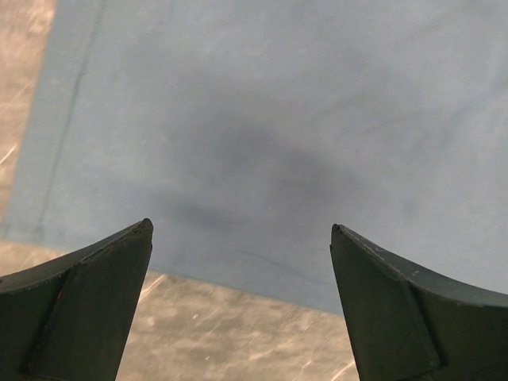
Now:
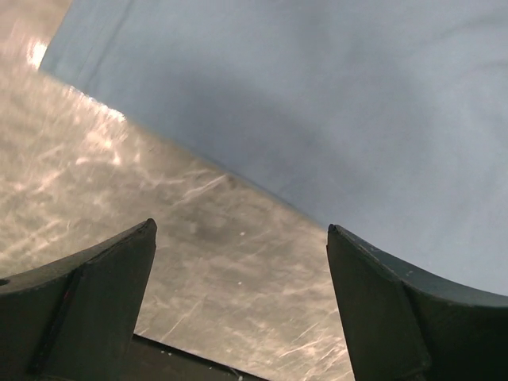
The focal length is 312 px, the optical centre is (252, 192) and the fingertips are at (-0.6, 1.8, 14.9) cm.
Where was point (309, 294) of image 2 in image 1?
[275, 355]
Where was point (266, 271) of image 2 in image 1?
[227, 343]
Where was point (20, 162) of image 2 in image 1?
out of view
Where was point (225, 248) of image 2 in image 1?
[183, 331]
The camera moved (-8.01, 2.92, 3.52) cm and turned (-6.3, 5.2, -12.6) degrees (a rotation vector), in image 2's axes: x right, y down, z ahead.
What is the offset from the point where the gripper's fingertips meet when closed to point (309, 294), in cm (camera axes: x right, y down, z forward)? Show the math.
Match in image 1: (275, 355)
Lens distortion: small
With the camera's turn undone = (275, 355) rotated by (6.3, -5.2, 12.6) degrees = (216, 312)
Shift in x = 216 - 309 = -93 px
Pixels from centre = 216 - 252 = -36 px
Depth = (focal length · move right - pixels from centre · move ahead) / shift = (312 · (-8.01) - (-36) · 3.52) / (-93) = (-2499.12 - (-126.72)) / (-93) = -2372.4 / (-93) = 25.5 cm
Right of the camera = (x - centre x) · depth / focal length = (309 - 252) · 25.5 / 312 = 4.7 cm
Down from the camera = (y - centre y) · depth / focal length = (294 - 192) · 25.5 / 312 = 8.3 cm
Offset = (right, down, depth) - fingertips = (4.7, 8.3, 25.5) - (-0.6, 1.8, 14.9) = (5.3, 6.5, 10.6) cm
Between the fingers? no
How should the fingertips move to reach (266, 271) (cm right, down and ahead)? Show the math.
Match in image 1: (227, 343)
Lens distortion: small
With the camera's turn undone = (227, 343) rotated by (6.3, -5.2, 12.6) degrees = (172, 293)
Shift in x = 172 - 266 = -94 px
Pixels from centre = 172 - 252 = -80 px
Depth = (focal length · move right - pixels from centre · move ahead) / shift = (312 · (-8.01) - (-80) · 3.52) / (-94) = (-2499.12 - (-281.6)) / (-94) = -2217.52 / (-94) = 23.6 cm
Right of the camera = (x - centre x) · depth / focal length = (266 - 252) · 23.6 / 312 = 1.1 cm
Down from the camera = (y - centre y) · depth / focal length = (271 - 192) · 23.6 / 312 = 6.0 cm
Offset = (right, down, depth) - fingertips = (1.1, 6.0, 23.6) - (-0.6, 1.8, 14.9) = (1.7, 4.2, 8.7) cm
Between the fingers? no
